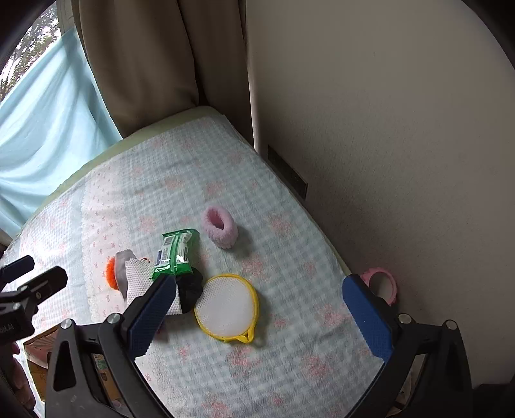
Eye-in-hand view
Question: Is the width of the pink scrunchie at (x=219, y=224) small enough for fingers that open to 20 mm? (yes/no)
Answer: No

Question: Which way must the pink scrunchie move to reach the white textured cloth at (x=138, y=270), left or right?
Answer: Left

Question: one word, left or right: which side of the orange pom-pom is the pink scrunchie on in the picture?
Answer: Right

